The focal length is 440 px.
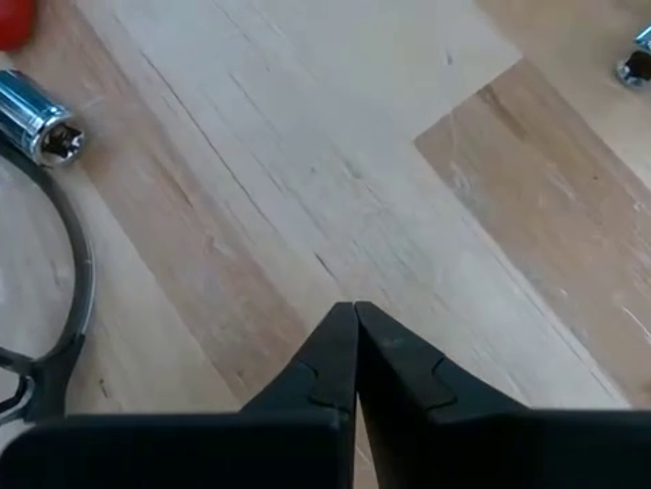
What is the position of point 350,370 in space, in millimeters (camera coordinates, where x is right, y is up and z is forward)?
(4, -20, 70)

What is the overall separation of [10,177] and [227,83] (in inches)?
3.10

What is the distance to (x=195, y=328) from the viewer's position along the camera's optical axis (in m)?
0.130

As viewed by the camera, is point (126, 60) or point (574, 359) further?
point (126, 60)

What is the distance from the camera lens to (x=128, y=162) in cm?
13.9

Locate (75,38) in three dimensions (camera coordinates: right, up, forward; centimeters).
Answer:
(-8.6, 7.0, 14.7)

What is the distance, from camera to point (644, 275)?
12.4 centimetres

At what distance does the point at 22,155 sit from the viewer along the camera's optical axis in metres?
0.139

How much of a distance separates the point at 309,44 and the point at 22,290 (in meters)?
0.121

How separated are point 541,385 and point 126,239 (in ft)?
0.424

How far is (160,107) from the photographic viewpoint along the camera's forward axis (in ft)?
0.463

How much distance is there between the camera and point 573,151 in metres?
0.130

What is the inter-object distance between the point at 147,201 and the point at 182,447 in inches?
4.55

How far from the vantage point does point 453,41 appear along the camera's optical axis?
0.450 feet

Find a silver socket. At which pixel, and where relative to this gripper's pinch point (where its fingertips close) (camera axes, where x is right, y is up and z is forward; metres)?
[27, 116], offset (-0.095, 0.057, 0.017)

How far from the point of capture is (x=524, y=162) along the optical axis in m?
0.130
